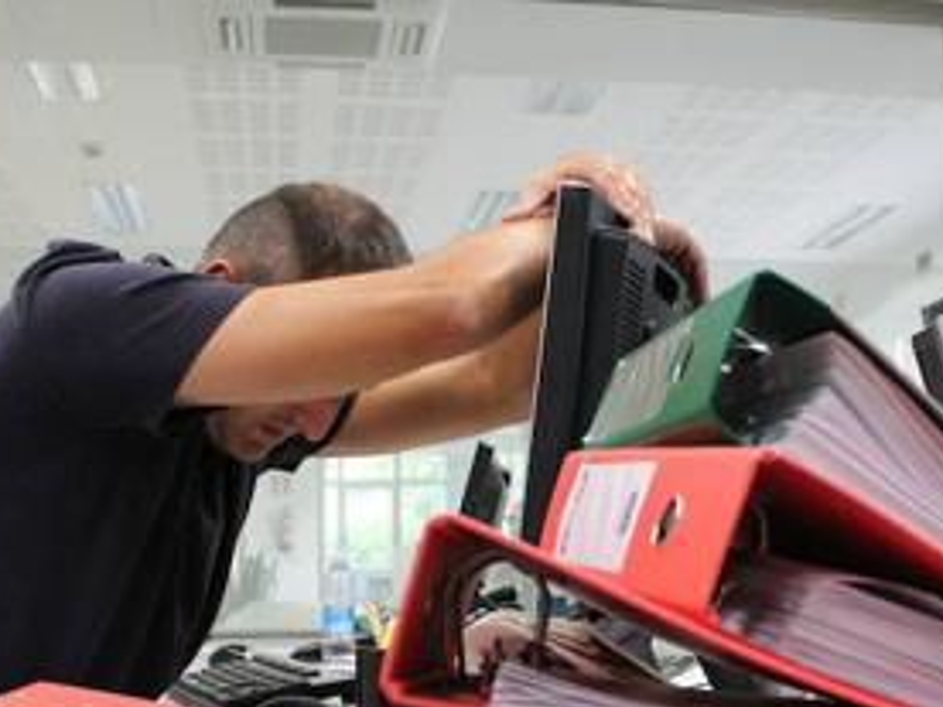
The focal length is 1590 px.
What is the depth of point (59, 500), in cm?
175.6
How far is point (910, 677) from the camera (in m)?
0.899
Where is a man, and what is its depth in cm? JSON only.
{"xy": [169, 442], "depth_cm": 182.0}
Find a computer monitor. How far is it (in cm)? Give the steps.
Location: (589, 329)
Endpoints: (531, 541), (620, 216)
Size in the image = √((620 − 531)² + (541 − 216)²) = 337 px
Physical size ≈ 26.0 cm
Depth = focal length × physical size ÷ size in the image = 1590 × 26.0 ÷ 337 = 122.7 cm
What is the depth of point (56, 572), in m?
1.780
